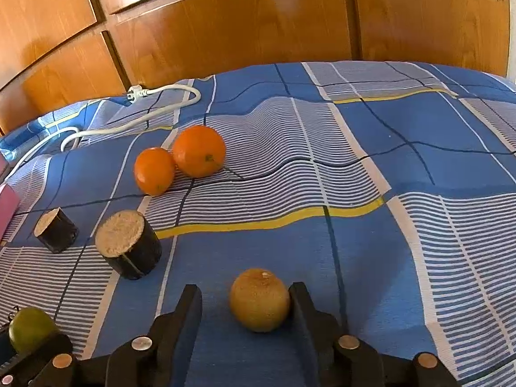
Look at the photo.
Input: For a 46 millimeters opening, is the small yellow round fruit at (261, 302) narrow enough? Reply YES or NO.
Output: YES.
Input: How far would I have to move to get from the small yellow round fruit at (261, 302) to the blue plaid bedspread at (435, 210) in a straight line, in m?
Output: They're about 0.116 meters apart.
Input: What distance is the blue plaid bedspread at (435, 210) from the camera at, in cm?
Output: Roughly 13.2 centimeters.
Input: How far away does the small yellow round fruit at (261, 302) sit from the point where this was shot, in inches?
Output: Somewhere near 4.2 inches.
